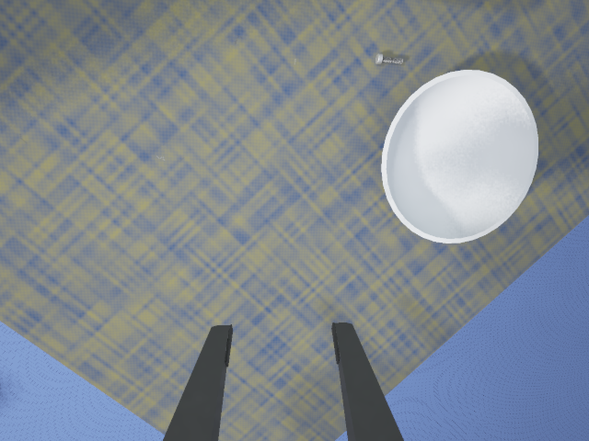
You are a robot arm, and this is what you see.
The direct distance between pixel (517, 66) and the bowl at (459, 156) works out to 70 mm.
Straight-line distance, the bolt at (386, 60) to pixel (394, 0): 35 mm.
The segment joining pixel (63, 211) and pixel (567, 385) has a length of 1705 mm.
